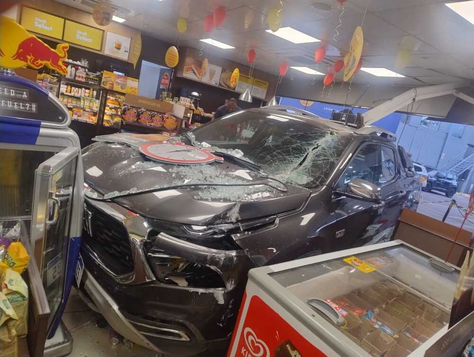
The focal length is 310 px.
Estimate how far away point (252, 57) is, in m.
7.078
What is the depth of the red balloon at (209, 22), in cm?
539.5
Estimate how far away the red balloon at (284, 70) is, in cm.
772.7
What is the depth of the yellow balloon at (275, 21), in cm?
404.3
